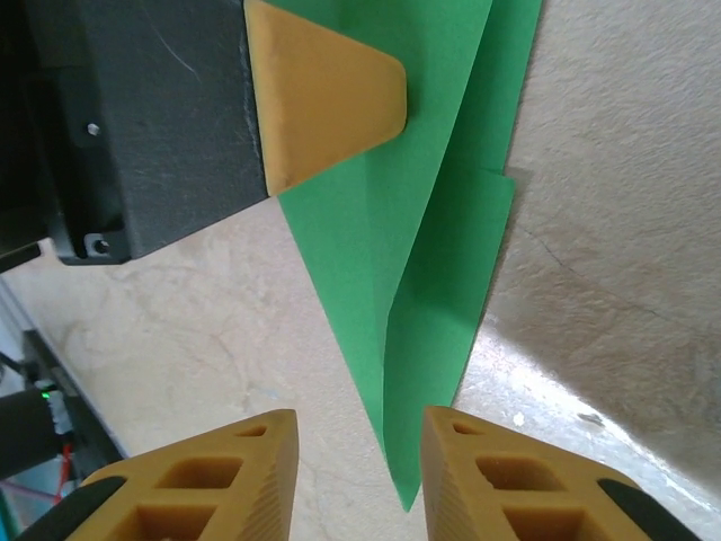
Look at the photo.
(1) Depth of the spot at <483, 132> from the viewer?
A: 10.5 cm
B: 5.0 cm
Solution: A
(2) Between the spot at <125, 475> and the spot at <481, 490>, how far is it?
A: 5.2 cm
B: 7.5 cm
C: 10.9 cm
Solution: A
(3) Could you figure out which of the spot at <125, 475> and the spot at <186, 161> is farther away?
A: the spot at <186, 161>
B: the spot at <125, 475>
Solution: A
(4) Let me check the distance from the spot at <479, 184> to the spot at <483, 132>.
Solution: 1.2 cm
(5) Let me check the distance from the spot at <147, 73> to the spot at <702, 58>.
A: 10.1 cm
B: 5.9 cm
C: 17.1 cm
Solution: A
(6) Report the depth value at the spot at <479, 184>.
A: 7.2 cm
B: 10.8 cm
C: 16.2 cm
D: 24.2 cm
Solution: B
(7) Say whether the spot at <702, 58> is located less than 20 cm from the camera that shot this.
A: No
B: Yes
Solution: B
